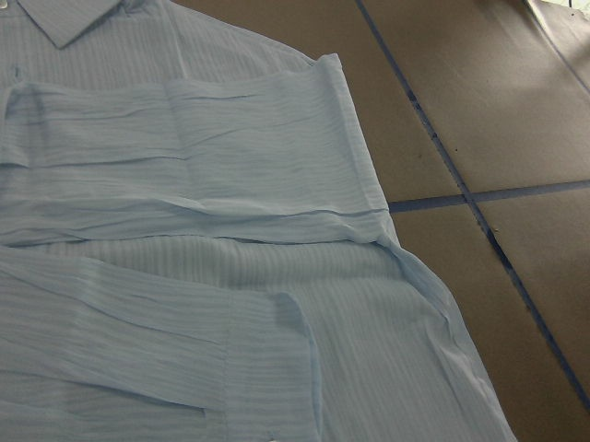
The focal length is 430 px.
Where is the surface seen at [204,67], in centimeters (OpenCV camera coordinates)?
(-7.7, -13.2, 36.3)

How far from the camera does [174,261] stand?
10.36 inches

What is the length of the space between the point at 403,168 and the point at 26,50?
0.315 meters

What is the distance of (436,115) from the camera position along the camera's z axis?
18.35 inches

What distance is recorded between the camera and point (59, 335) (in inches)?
8.60

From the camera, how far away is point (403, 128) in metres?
0.430

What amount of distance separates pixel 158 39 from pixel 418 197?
261 mm

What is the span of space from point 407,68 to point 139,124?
321 millimetres

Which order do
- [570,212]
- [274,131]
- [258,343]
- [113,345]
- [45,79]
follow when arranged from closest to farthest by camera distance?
[113,345]
[258,343]
[45,79]
[274,131]
[570,212]

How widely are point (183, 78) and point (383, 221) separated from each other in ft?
0.643

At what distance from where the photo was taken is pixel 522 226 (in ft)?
1.391

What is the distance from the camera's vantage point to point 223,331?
0.254 m

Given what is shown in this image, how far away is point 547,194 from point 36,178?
48.3cm

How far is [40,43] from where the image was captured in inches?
12.20

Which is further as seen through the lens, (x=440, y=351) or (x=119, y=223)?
(x=440, y=351)

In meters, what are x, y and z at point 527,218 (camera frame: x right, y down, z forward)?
(0.236, -0.005, 0.434)

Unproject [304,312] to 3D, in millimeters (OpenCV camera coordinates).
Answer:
(6, 59, 282)

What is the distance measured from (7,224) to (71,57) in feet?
0.480

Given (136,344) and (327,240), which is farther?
(327,240)

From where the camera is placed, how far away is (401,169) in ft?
1.300

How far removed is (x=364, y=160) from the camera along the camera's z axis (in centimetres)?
36.7

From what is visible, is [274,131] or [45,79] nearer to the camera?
[45,79]

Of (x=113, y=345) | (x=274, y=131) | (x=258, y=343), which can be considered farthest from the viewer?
(x=274, y=131)
